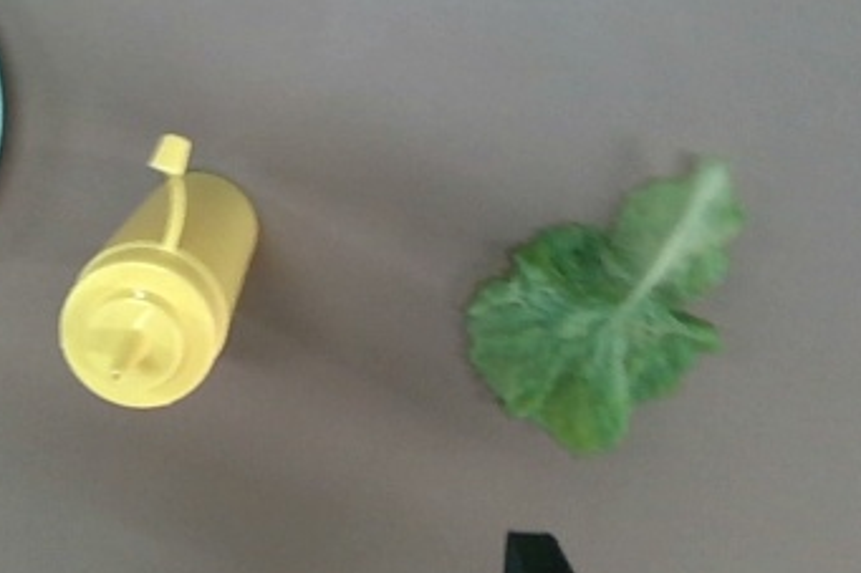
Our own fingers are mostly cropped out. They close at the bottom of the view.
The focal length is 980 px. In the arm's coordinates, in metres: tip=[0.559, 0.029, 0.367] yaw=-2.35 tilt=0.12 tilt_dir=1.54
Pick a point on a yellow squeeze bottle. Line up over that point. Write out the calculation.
Yellow squeeze bottle: at (155, 311)
Going straight down, the gripper lands at: (326, 177)
Gap right in the picture: about -0.055 m
Gap up in the picture: about -0.021 m
Picture right, in the arm's axes = (cos(yaw), sin(yaw)) = (cos(-2.35), sin(-2.35)) = (-0.703, -0.711)
Picture up, in the arm's axes = (-sin(yaw), cos(yaw)) = (0.711, -0.703)
Move = gap right * picture right + gap up * picture up = -0.055 * (-0.703, -0.711) + (-0.021) * (0.711, -0.703) = (0.024, 0.054) m
Goal = tip + move = (0.559, 0.029) + (0.024, 0.054) = (0.583, 0.083) m
Length of the move = sqrt(0.024^2 + 0.054^2) = 0.059 m
Already lined up (within 0.02 m)? 0.059 >= 0.02, so no
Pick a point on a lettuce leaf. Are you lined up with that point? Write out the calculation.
Lettuce leaf: at (602, 319)
Going straight down, the gripper lands at: (326, 177)
Gap right in the picture: about 0.145 m
Gap up in the picture: about -0.072 m
Picture right, in the arm's axes = (cos(yaw), sin(yaw)) = (cos(-2.35), sin(-2.35)) = (-0.703, -0.711)
Picture up, in the arm's axes = (-sin(yaw), cos(yaw)) = (0.711, -0.703)
Move = gap right * picture right + gap up * picture up = 0.145 * (-0.703, -0.711) + (-0.072) * (0.711, -0.703) = (-0.153, -0.052) m
Goal = tip + move = (0.559, 0.029) + (-0.153, -0.052) = (0.406, -0.023) m
Length of the move = sqrt((-0.153)^2 + (-0.052)^2) = 0.162 m
Lined up (within 0.02 m)? 0.162 >= 0.02, so no
